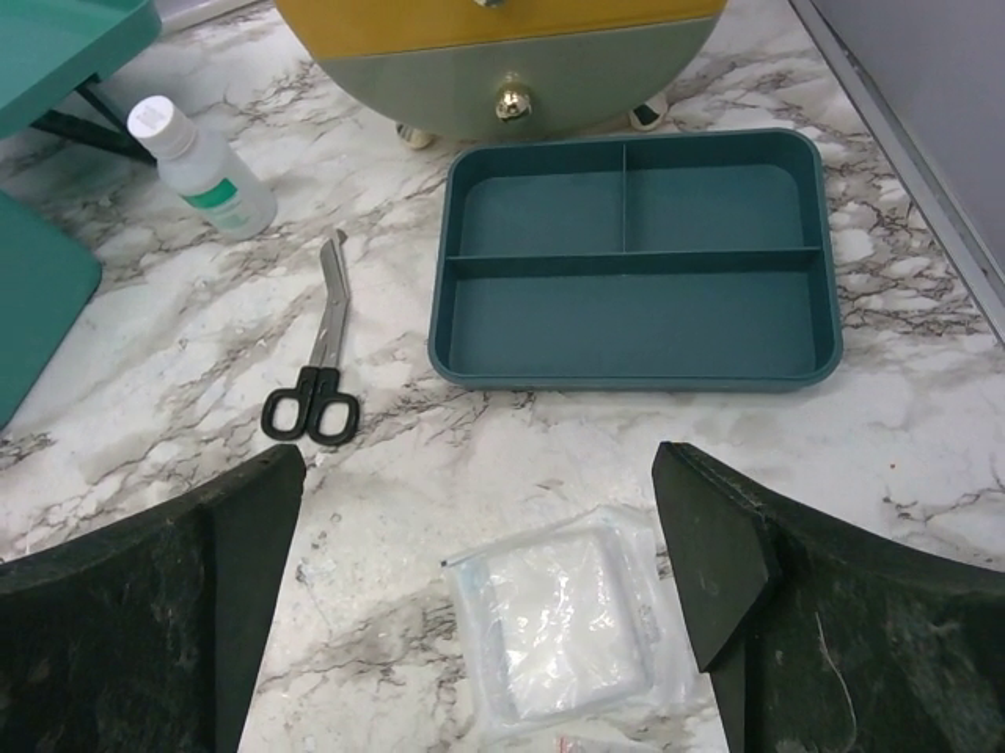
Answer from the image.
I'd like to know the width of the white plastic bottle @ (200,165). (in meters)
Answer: 0.04 meters.
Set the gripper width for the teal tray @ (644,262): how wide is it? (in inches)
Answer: 8 inches.
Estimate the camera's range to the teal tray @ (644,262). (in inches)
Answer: 14 inches.
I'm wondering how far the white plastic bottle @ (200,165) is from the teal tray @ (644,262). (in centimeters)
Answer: 27 centimeters.
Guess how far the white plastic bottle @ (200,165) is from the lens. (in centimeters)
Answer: 36 centimeters.
